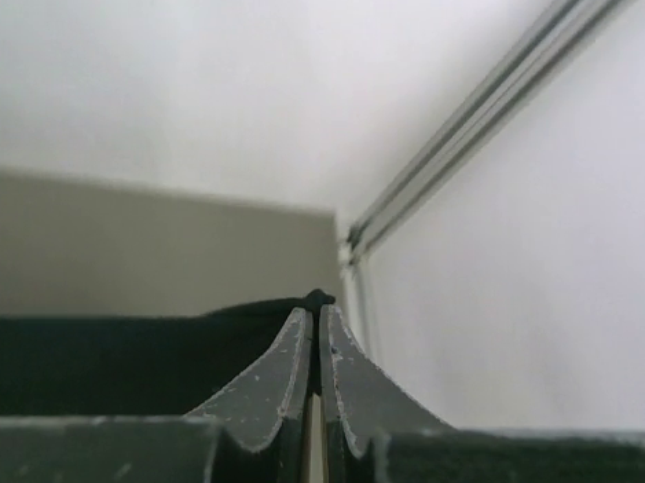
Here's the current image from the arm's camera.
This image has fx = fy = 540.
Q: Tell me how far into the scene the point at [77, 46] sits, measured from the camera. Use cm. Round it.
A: 40 cm
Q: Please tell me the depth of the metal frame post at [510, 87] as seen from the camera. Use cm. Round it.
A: 45 cm
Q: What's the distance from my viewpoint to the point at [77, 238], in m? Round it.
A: 0.51 m
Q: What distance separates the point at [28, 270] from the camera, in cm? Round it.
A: 48 cm
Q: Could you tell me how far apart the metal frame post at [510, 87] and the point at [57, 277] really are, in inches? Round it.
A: 17 in
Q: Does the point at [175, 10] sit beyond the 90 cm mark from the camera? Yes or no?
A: No
